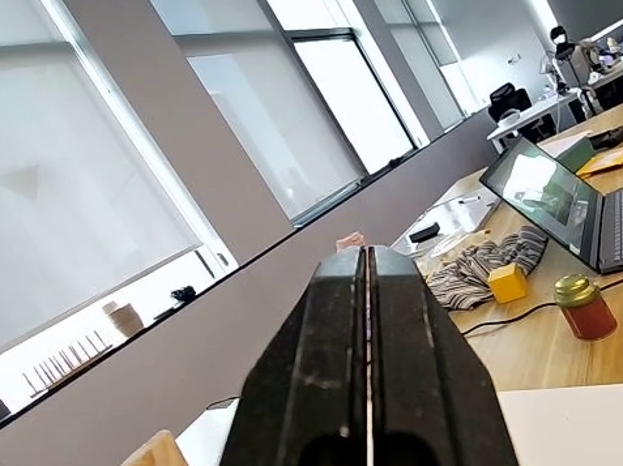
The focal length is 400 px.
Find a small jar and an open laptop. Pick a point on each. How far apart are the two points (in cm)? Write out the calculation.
Small jar: pixel (584, 307), depth ≈ 50.1 cm
Open laptop: pixel (614, 213), depth ≈ 76.5 cm
Difference in the image plane ≈ 24.8 cm
Depth difference = 76.5 - 50.1 = 26.4 cm
Distance = √(difference in the image plane² + depth difference²) = √(24.8² + 26.4²) = 36.2 cm
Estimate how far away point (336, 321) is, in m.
0.068
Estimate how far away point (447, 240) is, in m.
1.244
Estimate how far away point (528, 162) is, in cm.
81.5
